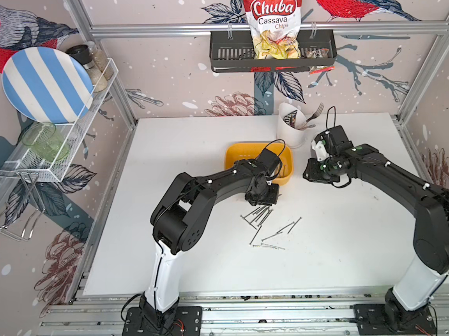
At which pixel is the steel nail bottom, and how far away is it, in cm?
(253, 245), 88.5 cm
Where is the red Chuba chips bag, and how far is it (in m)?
(274, 7), 0.815 m
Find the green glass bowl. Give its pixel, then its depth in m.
(43, 138), 0.720 m
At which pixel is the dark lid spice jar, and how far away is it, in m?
(87, 53), 0.806 m
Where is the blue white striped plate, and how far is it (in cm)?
(44, 84), 73.3 cm
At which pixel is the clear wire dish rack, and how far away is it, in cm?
(7, 200), 67.3 cm
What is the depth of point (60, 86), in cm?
76.4
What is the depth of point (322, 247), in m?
0.898
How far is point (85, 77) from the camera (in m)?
0.809
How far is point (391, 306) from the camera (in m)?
0.663
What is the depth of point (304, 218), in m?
0.944
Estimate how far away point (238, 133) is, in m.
1.250
